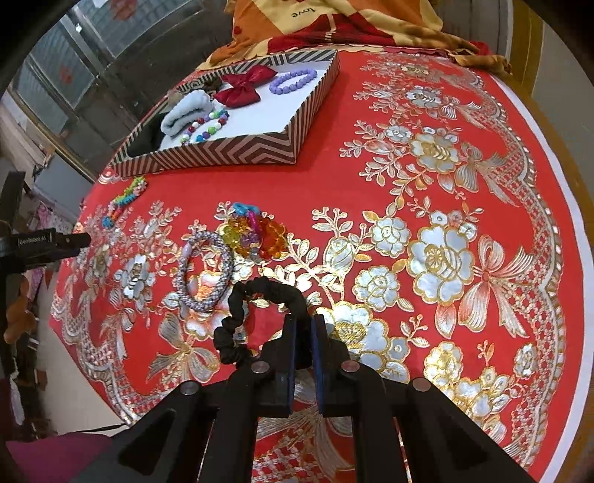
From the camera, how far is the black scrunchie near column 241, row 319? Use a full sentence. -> The black scrunchie near column 241, row 319 sits 13.7 centimetres from the camera.
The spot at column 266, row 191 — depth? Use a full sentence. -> The z-distance from the camera to the spot at column 266, row 191 is 18.2 centimetres.
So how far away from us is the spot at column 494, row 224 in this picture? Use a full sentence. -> The spot at column 494, row 224 sits 12.5 centimetres from the camera.
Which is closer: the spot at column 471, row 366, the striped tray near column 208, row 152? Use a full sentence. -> Depth-wise, of the spot at column 471, row 366 and the striped tray near column 208, row 152, the nearer is the spot at column 471, row 366.
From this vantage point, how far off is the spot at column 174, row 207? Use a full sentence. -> The spot at column 174, row 207 lies at roughly 20.7 centimetres from the camera.
